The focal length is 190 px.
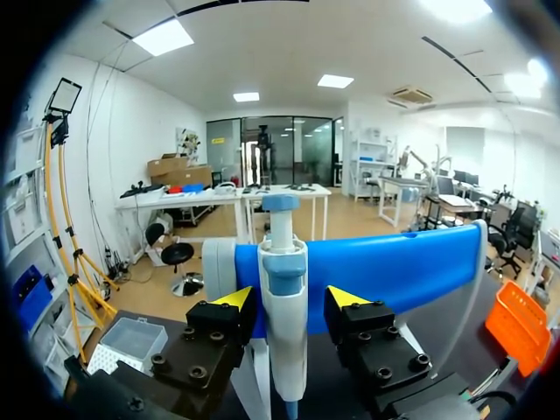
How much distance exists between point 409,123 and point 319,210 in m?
3.691

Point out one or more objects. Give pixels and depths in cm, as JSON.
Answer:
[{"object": "pipette", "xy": [284, 298], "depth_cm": 8.0}]

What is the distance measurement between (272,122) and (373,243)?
5.806 metres

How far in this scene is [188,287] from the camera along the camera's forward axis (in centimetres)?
143.9

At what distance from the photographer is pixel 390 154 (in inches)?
160.73

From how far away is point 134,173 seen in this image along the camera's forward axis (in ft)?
6.428

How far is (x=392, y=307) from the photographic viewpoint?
122 mm

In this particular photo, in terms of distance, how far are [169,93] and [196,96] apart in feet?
2.514

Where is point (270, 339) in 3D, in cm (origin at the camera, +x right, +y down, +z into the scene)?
(-1.1, 6.7, 8.9)

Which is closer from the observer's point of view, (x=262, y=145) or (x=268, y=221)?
(x=262, y=145)

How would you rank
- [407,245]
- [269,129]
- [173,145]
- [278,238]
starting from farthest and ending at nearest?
1. [269,129]
2. [173,145]
3. [407,245]
4. [278,238]

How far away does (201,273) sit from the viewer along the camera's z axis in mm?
1689

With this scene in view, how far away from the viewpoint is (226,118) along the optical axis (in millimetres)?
4817

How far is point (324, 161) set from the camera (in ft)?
18.259

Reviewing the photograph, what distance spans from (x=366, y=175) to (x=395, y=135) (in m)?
1.556

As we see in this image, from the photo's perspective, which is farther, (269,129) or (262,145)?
(269,129)

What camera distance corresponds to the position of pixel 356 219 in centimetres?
309.0

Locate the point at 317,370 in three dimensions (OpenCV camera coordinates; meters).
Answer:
(0.047, 0.257, 0.236)
